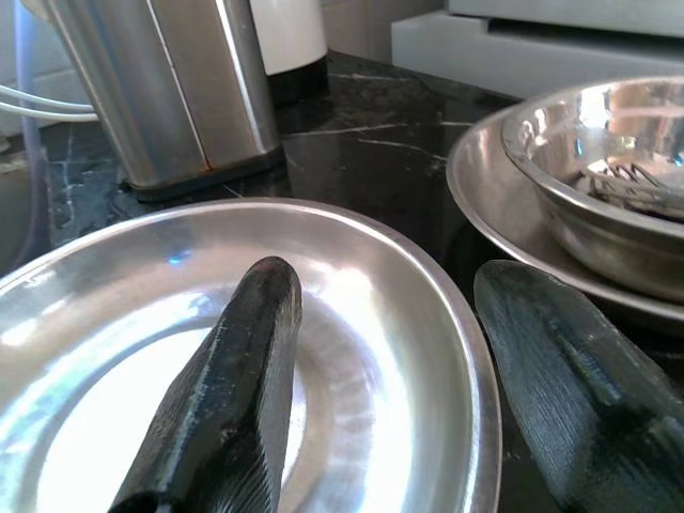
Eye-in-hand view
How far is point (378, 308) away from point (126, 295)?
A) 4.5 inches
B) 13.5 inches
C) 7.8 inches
A
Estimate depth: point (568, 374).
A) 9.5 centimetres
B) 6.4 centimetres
B
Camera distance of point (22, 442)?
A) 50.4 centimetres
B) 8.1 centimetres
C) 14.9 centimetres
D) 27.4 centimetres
C
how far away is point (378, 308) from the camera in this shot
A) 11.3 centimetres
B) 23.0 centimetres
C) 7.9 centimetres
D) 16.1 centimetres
D
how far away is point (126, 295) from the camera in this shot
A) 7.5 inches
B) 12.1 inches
A
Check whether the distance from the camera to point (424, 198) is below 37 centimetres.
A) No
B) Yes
B
